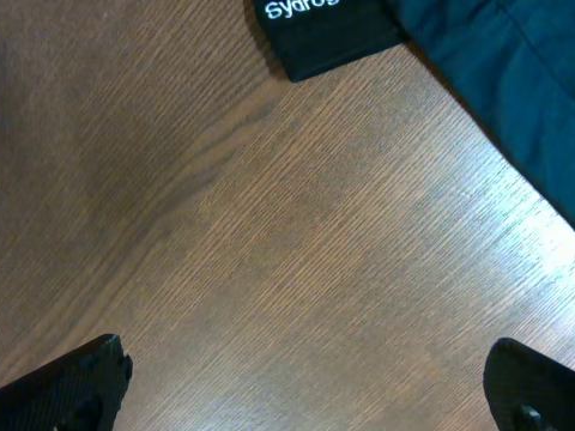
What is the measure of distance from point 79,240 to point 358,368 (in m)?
0.195

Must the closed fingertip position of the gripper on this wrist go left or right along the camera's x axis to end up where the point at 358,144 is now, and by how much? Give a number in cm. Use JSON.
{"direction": "right", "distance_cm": 3.7}

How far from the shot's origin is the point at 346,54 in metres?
0.205

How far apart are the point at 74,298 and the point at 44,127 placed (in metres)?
0.107

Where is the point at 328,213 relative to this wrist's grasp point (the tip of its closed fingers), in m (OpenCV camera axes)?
(0.021, -0.036, 0.137)

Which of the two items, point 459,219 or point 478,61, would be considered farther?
point 459,219

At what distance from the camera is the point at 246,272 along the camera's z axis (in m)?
0.243

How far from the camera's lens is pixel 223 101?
22.1 cm

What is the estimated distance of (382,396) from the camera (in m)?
0.258

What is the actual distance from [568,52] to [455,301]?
0.156 metres

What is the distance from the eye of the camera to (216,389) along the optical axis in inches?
10.35

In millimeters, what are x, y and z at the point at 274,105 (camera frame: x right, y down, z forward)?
(-7, -62, 220)

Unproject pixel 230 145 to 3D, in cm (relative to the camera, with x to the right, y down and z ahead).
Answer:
(-3.2, -4.0, 22.6)

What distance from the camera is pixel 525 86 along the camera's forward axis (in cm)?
20.7

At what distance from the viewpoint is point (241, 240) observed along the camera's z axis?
238 mm

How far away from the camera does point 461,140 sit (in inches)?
8.59

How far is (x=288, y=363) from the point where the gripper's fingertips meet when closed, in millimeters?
173

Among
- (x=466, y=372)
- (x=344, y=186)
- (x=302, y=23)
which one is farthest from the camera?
(x=466, y=372)

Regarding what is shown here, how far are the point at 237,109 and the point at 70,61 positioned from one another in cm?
9.7

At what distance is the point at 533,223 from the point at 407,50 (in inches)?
5.01

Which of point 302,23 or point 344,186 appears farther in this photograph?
point 344,186

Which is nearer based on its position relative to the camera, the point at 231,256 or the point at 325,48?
the point at 325,48

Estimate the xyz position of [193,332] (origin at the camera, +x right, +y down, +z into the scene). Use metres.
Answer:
(-0.060, 0.075, 0.254)

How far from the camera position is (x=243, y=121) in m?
0.222

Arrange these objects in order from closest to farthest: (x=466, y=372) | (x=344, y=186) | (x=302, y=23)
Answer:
(x=302, y=23) < (x=344, y=186) < (x=466, y=372)

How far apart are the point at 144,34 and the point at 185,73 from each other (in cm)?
3.0

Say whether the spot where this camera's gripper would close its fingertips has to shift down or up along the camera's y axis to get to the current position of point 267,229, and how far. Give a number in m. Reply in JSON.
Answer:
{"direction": "up", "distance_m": 0.026}
